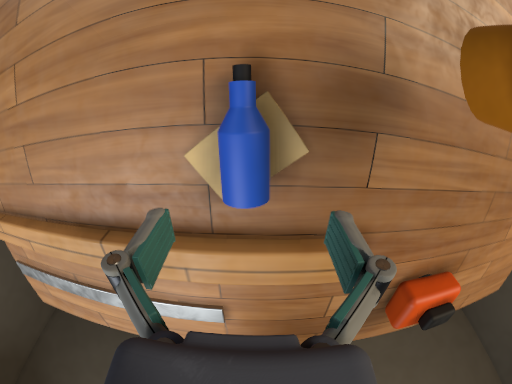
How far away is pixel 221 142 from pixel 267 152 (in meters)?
0.049

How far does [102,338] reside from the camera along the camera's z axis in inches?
72.27

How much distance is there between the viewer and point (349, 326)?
67mm

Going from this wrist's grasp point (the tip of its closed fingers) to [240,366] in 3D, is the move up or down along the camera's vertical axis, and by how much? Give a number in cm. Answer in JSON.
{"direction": "down", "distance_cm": 2.0}

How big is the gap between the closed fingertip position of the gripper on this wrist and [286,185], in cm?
16.8

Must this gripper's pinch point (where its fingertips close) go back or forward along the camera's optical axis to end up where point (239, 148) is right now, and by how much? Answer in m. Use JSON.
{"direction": "forward", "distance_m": 0.081}

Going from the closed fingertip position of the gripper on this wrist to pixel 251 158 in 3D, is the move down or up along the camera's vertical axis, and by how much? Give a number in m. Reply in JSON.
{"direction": "up", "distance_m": 0.054}

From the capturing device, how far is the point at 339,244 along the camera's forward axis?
0.370ft

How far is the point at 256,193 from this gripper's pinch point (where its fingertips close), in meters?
0.105

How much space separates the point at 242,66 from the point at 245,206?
0.146 metres

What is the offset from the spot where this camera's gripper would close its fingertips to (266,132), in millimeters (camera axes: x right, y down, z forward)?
(15, -81, 87)

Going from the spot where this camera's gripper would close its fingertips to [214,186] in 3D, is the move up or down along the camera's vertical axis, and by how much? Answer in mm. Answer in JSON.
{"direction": "up", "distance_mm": 28}

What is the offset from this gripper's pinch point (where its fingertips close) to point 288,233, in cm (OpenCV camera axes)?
(5.2, 4.1, 19.4)

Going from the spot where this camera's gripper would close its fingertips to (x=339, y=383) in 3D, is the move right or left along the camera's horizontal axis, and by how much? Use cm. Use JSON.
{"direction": "right", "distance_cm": 2.3}

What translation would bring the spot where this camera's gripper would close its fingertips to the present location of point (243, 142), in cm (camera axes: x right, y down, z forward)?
(-0.8, -6.8, 7.8)

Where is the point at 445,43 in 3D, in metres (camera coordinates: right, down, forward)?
(0.276, -0.216, 0.192)

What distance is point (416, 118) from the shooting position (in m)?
0.248

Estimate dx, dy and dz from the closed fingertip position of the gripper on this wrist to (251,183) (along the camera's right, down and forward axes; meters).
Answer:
(-0.001, -0.029, 0.096)

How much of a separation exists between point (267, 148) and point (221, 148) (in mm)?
48

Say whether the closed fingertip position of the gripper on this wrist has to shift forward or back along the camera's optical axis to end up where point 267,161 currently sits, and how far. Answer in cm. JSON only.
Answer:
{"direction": "forward", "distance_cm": 10.1}
